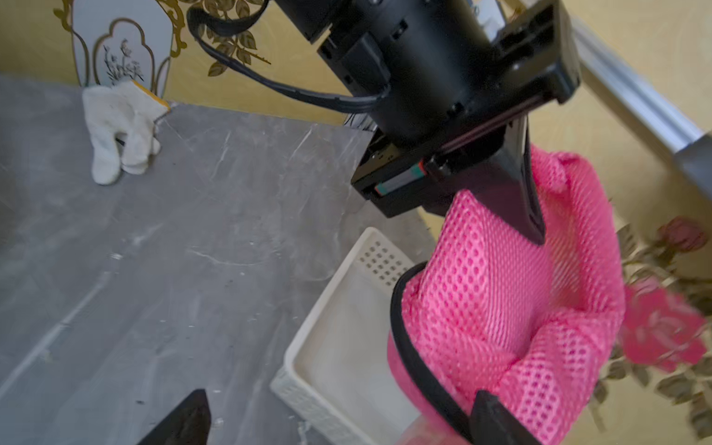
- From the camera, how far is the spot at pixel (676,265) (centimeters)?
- Roughly 47.4 cm from the viewpoint.
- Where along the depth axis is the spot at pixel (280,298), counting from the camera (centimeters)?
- That's 43.9 cm.
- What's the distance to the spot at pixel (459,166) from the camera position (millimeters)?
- Close to 131 mm.
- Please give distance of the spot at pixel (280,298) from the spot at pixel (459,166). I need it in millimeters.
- Roughly 363 mm in a straight line.
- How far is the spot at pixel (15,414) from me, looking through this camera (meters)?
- It's about 0.240 m away.
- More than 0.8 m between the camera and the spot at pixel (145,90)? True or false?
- False.
